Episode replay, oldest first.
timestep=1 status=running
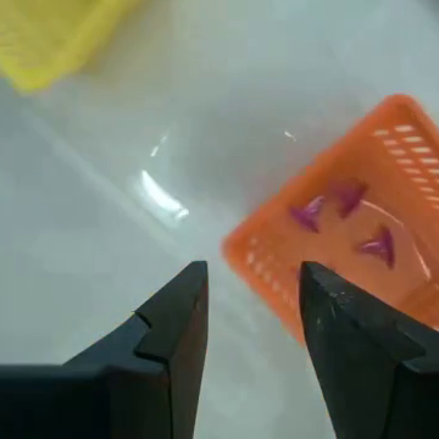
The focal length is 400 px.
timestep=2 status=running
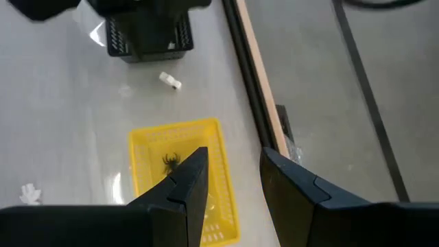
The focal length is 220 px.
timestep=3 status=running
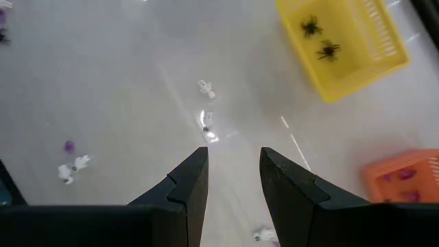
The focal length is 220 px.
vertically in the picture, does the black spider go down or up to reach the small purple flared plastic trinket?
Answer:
down
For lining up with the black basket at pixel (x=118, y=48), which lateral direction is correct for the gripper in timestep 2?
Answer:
left
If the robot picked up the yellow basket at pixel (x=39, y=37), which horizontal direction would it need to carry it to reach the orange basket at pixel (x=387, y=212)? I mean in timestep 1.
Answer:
right
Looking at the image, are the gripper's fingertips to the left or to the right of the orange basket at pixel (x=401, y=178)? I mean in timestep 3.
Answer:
left
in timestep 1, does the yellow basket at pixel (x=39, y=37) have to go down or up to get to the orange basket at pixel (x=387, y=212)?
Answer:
down
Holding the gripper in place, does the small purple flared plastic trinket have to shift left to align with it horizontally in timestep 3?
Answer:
no
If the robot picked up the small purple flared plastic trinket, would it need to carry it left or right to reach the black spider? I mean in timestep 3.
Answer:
right
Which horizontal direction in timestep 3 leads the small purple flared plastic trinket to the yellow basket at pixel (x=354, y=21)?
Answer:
right
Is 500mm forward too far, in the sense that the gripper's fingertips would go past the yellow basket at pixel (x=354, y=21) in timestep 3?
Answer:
yes
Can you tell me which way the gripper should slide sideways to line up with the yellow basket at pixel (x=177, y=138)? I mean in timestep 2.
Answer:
left
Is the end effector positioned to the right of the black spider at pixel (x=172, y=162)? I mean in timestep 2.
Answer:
yes
